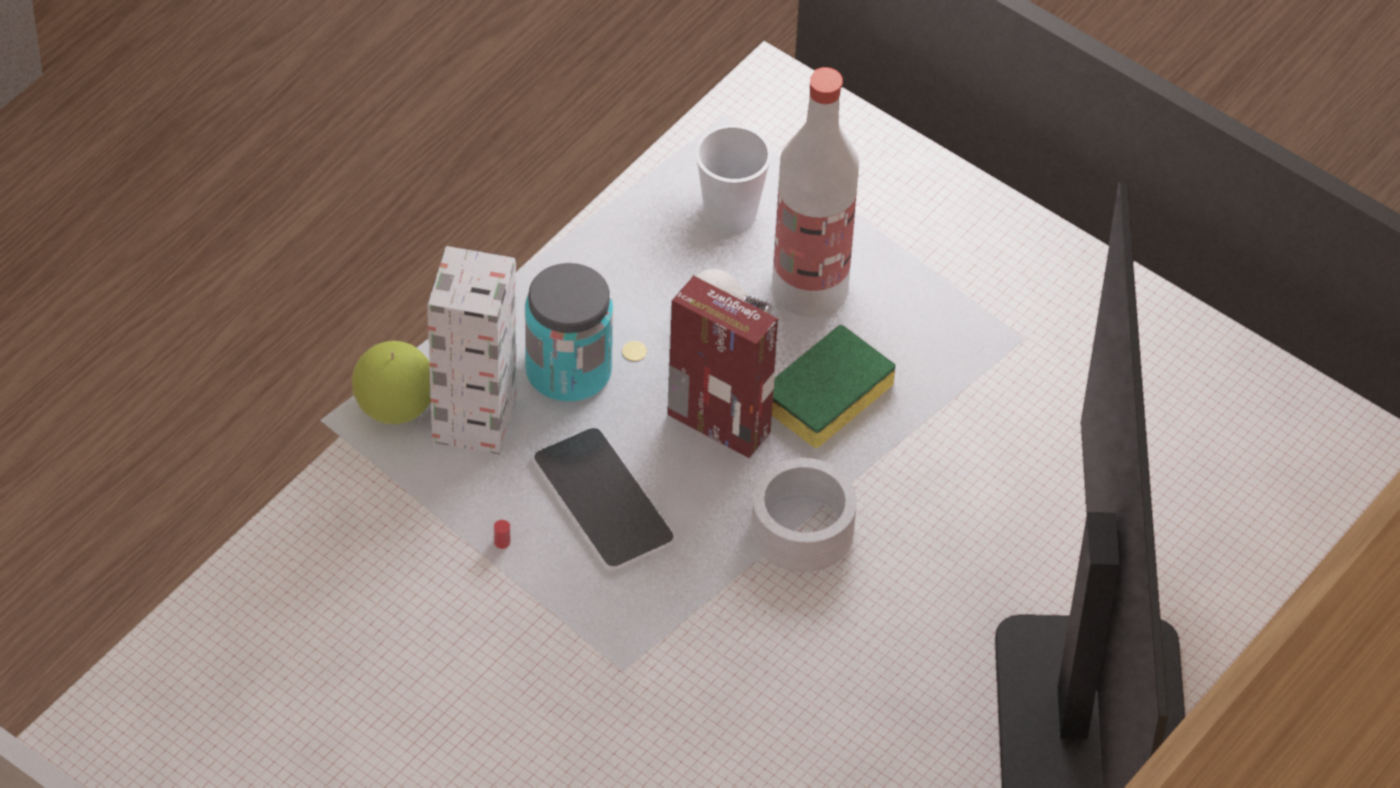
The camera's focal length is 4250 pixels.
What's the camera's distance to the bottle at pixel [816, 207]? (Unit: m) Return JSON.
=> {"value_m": 4.01}
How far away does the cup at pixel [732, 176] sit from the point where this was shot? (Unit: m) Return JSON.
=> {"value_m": 4.21}
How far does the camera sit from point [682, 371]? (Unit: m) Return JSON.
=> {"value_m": 3.99}
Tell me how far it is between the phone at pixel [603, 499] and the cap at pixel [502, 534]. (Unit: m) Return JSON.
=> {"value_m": 0.11}
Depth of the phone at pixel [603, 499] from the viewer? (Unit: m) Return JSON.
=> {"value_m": 3.98}
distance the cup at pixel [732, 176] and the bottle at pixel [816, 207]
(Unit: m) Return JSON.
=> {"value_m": 0.22}
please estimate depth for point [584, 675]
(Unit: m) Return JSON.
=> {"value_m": 3.87}
